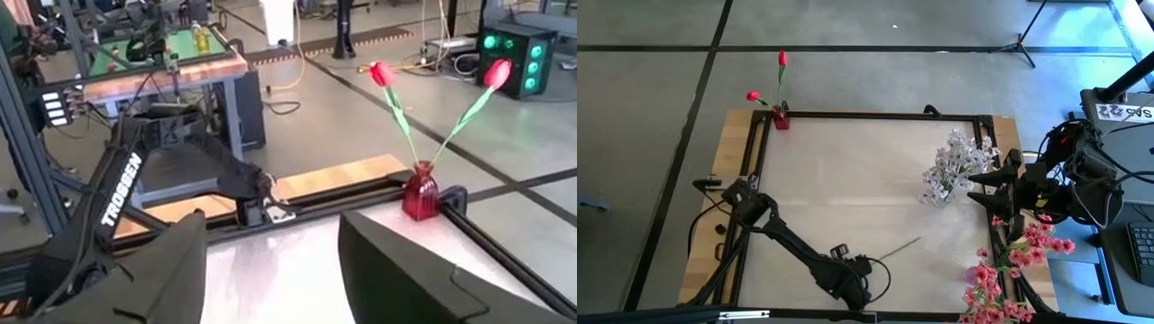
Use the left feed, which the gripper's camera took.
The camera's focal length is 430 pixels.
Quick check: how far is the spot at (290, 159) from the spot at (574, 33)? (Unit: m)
2.127 metres
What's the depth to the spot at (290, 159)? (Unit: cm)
286.2 centimetres
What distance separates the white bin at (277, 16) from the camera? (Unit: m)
5.109 metres
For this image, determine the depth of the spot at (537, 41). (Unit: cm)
326.4 centimetres
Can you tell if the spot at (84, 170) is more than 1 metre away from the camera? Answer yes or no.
yes
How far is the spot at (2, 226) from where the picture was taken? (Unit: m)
2.408 metres
